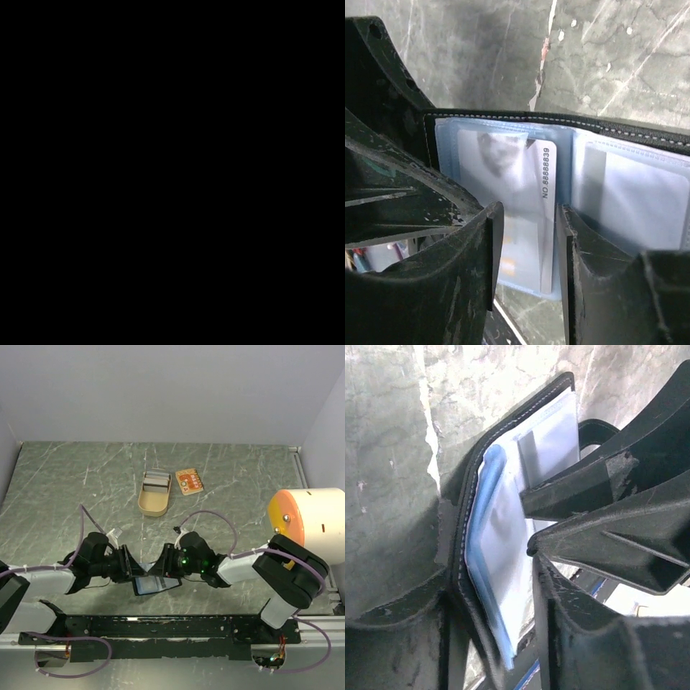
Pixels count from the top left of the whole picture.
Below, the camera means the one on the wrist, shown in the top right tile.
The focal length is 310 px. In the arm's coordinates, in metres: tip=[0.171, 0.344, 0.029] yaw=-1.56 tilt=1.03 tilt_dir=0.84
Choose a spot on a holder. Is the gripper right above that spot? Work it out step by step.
Holder: pixel (634, 194)
Where the gripper would land: (534, 208)
Error right in the image ≈ 0.047 m
Error up in the image ≈ 0.017 m
Image right, in the arm's axes = (cos(yaw), sin(yaw)) = (cos(-1.56), sin(-1.56)) = (0.011, -1.000)
Image up, in the arm's axes = (-sin(yaw), cos(yaw)) = (1.000, 0.011)
Move = error right · image right + error up · image up = 0.047 · (0.011, -1.000) + 0.017 · (1.000, 0.011) = (0.018, -0.047) m
Goal = tip + move = (0.171, 0.344) + (0.018, -0.047) = (0.189, 0.297) m
Length of the move = √(0.018² + (-0.047)²) = 0.050 m
Lined up (within 0.02 m)? 0.050 ≥ 0.02, so no
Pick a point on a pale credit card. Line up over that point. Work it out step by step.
Pale credit card: pixel (519, 179)
Where the gripper would land: (534, 208)
Error right in the image ≈ -0.007 m
Error up in the image ≈ 0.013 m
Image right, in the arm's axes = (cos(yaw), sin(yaw)) = (cos(-1.56), sin(-1.56)) = (0.011, -1.000)
Image up, in the arm's axes = (-sin(yaw), cos(yaw)) = (1.000, 0.011)
Move = error right · image right + error up · image up = -0.007 · (0.011, -1.000) + 0.013 · (1.000, 0.011) = (0.013, 0.007) m
Goal = tip + move = (0.171, 0.344) + (0.013, 0.007) = (0.184, 0.351) m
Length of the move = √(0.013² + 0.007²) = 0.015 m
Lined up before the move (within 0.02 m)? 0.015 < 0.02, so yes
